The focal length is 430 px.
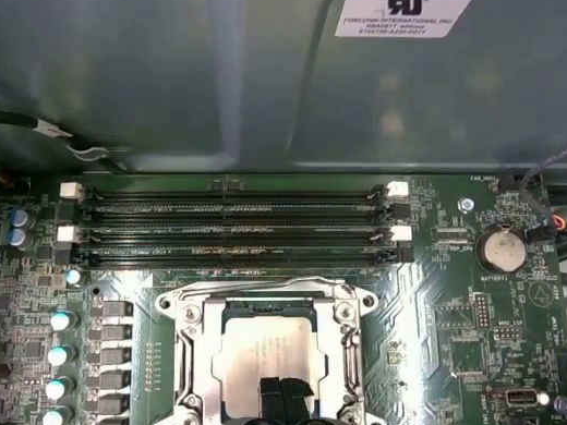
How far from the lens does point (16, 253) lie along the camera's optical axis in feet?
0.634

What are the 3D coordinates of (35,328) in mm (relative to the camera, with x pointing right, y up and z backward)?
(-112, -53, -186)

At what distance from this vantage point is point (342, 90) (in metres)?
0.147

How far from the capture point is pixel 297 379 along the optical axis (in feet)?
0.491

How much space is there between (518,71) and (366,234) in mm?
93

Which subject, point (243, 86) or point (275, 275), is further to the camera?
point (275, 275)

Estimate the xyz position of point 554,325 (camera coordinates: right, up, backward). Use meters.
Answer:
(0.129, -0.054, -0.210)

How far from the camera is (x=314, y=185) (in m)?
0.213

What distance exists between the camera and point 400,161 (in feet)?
0.700

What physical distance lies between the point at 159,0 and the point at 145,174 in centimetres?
11.5

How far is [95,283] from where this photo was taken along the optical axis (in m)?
0.193

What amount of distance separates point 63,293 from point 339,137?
14.2 cm

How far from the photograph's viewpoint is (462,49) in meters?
0.127

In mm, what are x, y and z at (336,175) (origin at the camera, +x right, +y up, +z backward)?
(26, 18, -215)

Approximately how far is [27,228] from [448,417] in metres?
0.212

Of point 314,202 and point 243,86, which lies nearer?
point 243,86

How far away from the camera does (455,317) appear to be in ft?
0.677

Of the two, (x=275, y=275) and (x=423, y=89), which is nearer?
(x=423, y=89)

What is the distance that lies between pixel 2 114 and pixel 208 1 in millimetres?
96

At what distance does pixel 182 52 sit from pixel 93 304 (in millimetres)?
124

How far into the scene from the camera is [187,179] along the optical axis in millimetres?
209
